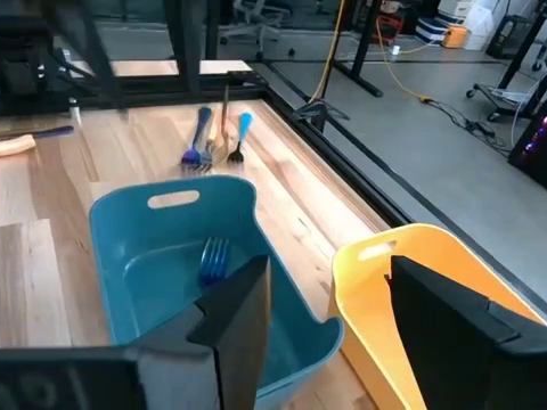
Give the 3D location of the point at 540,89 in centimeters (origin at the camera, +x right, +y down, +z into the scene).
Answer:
(217.7, -94.3, 284.3)

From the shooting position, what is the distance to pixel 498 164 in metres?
2.553

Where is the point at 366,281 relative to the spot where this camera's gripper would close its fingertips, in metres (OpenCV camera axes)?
(0.074, 0.058, 0.253)

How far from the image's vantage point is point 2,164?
1.445ft

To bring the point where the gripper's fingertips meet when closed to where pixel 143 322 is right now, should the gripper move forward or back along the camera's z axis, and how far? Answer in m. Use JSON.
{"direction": "forward", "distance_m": 0.209}

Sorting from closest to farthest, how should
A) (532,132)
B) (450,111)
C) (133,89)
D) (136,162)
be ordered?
(136,162), (133,89), (532,132), (450,111)

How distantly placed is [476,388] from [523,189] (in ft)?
9.220

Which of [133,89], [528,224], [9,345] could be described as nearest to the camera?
[9,345]

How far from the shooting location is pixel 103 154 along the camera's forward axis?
484 mm

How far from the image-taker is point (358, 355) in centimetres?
28.9

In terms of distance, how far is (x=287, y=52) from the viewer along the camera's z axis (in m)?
3.369

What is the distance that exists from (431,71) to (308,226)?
161.86 inches

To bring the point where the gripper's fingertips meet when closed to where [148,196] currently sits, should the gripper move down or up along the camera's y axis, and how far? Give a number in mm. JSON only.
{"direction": "up", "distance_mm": 26}

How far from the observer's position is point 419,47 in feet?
14.787

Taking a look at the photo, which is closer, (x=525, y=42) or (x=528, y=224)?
(x=528, y=224)

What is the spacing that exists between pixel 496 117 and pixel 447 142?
92.0 cm

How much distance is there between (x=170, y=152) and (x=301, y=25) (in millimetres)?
3489

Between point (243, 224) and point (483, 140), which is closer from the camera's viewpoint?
point (243, 224)

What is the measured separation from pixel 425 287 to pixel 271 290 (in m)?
0.269

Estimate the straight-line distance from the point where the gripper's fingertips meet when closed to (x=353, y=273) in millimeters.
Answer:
244

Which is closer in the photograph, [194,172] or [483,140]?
[194,172]

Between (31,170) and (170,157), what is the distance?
155 mm

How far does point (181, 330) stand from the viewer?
6.4 cm

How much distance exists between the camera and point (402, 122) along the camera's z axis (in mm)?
2774

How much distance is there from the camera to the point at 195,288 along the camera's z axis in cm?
34.9

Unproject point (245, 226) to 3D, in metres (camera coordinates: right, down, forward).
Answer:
(-0.027, 0.021, 0.376)

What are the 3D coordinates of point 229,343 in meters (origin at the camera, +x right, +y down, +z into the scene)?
(-0.008, 0.024, 0.066)
